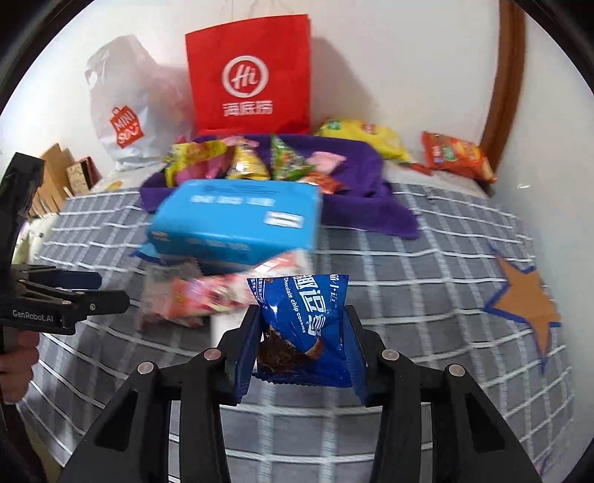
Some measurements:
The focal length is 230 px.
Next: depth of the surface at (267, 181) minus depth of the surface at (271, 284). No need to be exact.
approx. 10 centimeters
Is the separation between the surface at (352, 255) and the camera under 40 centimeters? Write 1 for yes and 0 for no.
1
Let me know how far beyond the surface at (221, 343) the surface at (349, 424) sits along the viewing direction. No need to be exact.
approx. 4 centimeters
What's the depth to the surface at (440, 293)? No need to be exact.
approx. 19 centimeters
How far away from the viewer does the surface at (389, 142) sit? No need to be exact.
approx. 39 centimeters
